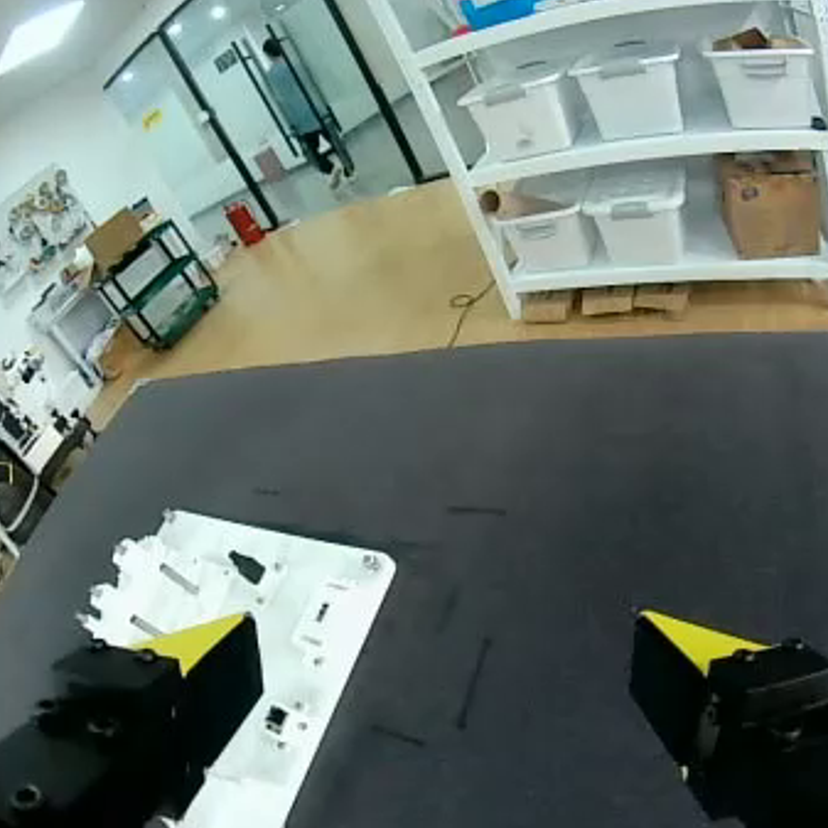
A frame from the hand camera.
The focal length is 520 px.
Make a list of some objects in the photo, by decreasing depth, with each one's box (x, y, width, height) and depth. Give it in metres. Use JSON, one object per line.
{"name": "cardboard box", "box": [84, 209, 59, 69], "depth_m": 2.545}
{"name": "cardboard box", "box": [521, 290, 54, 34], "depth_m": 1.632}
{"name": "cardboard box", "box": [580, 285, 54, 32], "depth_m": 1.515}
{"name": "white plastic bin", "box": [496, 174, 99, 99], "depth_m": 1.434}
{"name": "cardboard box", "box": [634, 283, 56, 31], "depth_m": 1.421}
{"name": "white plastic bin", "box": [582, 165, 103, 103], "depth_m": 1.267}
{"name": "white plastic bin", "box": [457, 59, 120, 101], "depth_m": 1.158}
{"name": "cardboard box", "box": [717, 150, 104, 110], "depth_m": 1.113}
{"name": "white plastic bin", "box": [570, 39, 113, 101], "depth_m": 1.021}
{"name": "white plastic bin", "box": [703, 39, 110, 89], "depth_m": 0.869}

